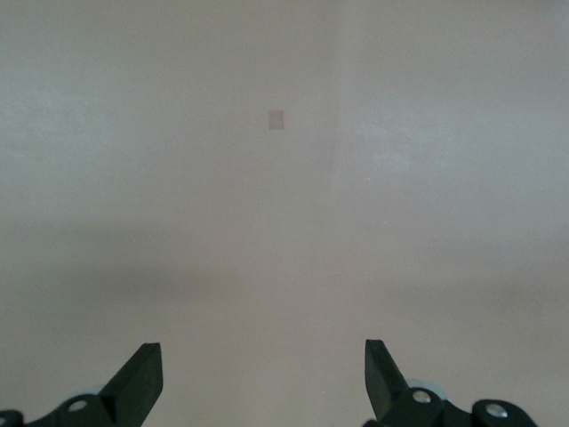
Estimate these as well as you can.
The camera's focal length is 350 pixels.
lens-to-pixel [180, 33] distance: 0.514 m
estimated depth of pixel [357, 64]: 0.541 m
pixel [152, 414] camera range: 0.586 m
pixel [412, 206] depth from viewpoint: 0.577 m
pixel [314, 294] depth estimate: 0.582 m
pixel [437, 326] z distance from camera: 0.607 m
